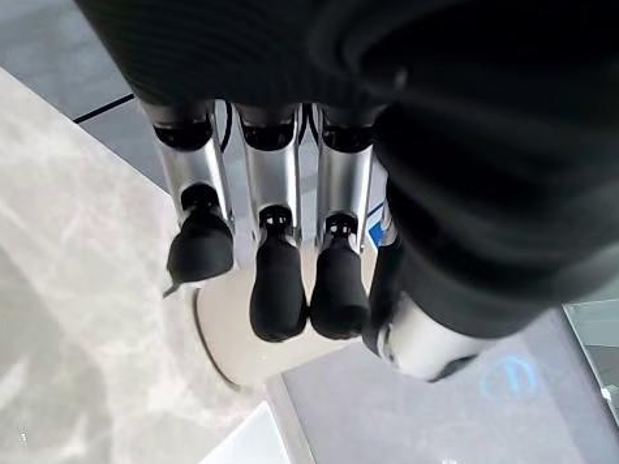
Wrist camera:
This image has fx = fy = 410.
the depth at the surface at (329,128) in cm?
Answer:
12.0 centimetres
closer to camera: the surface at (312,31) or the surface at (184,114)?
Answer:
the surface at (312,31)
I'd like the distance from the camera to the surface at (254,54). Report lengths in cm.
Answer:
7.4 centimetres
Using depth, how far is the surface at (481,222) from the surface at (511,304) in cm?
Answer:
1.7 centimetres
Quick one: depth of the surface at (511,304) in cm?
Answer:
6.9 centimetres
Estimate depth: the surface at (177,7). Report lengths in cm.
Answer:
6.8 centimetres
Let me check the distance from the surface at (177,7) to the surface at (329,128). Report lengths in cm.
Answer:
5.9 centimetres
